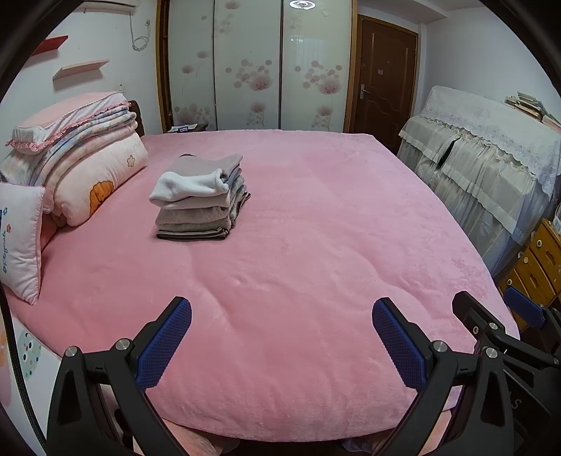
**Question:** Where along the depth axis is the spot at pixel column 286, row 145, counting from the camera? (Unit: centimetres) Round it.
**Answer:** 122

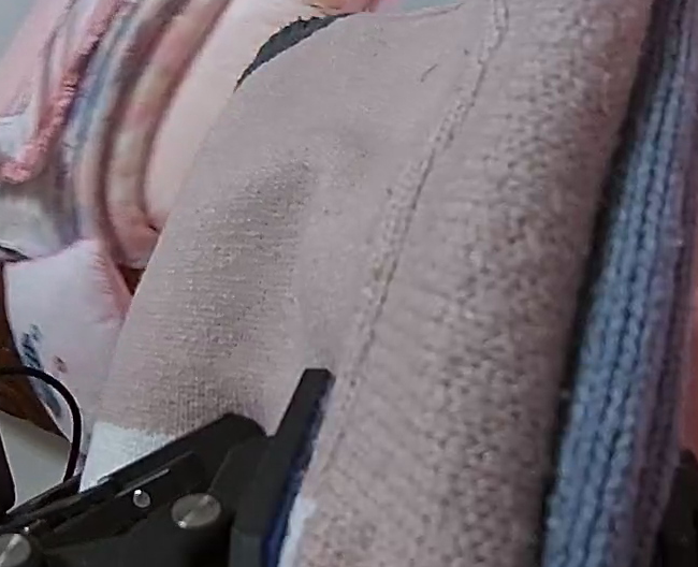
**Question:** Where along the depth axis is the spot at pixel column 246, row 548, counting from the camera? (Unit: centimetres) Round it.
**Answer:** 8

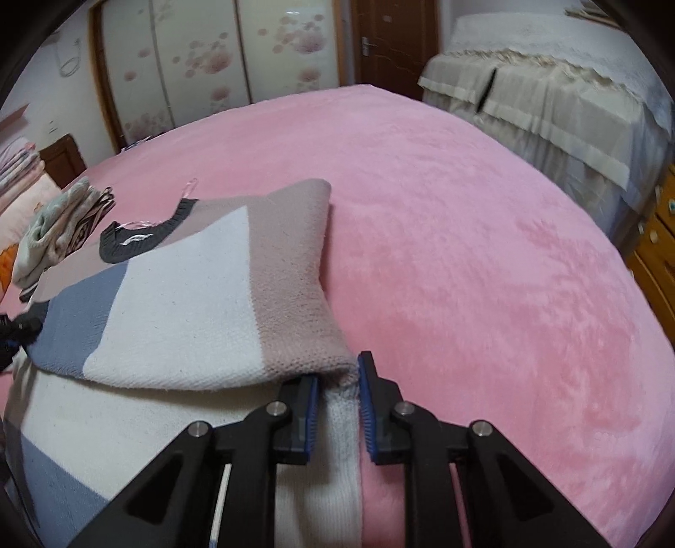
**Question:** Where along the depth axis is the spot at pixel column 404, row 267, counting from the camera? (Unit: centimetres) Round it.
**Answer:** 17

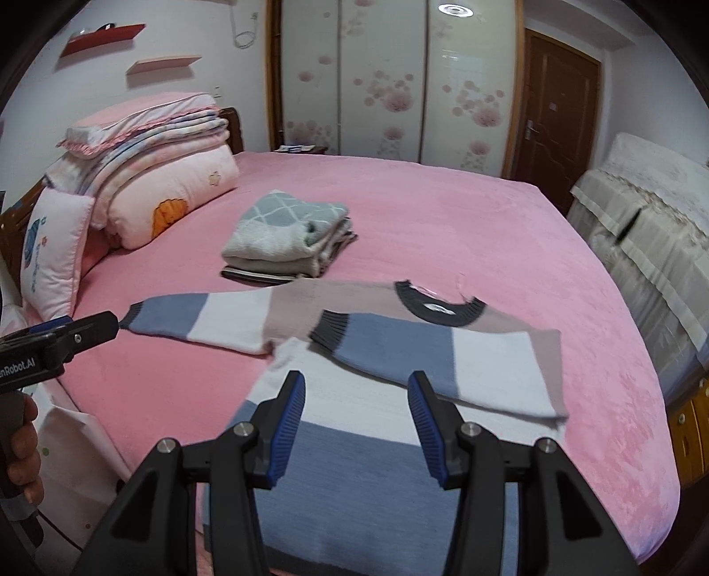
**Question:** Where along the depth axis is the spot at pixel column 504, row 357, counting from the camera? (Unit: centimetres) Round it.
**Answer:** 38

